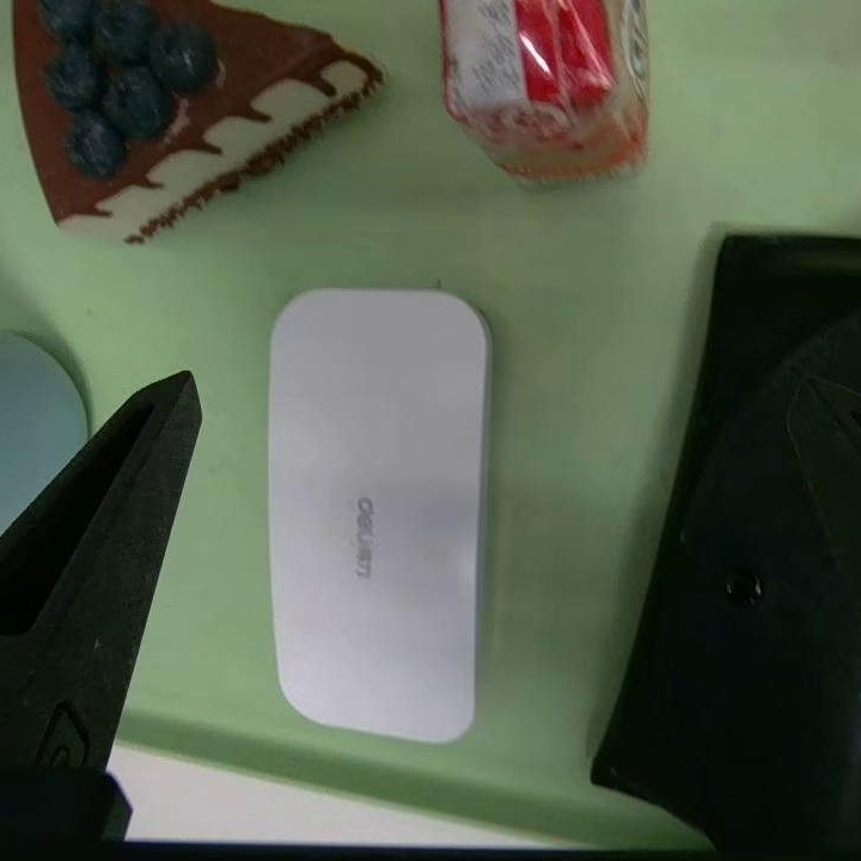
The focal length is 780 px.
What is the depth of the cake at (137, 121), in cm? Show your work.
Actual size ≈ 7.9 cm
Endpoints: (24, 121), (328, 121)
Size in pixels = 328 - 24 = 304 px
Depth = focal length · actual size / size in pixels = 780 · 7.9 / 304 = 20.3 cm
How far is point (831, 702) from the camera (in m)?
0.18
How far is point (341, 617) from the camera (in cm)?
22.1
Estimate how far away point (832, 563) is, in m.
0.18
